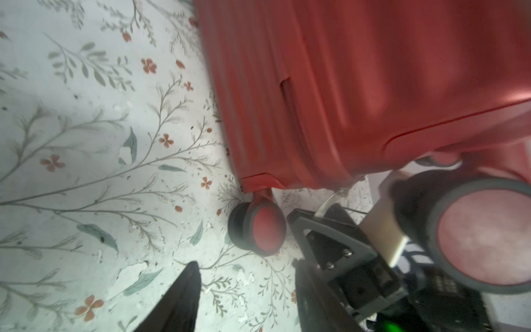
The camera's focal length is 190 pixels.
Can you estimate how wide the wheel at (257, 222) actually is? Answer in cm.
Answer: 7.2
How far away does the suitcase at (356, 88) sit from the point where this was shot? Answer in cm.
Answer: 12.3
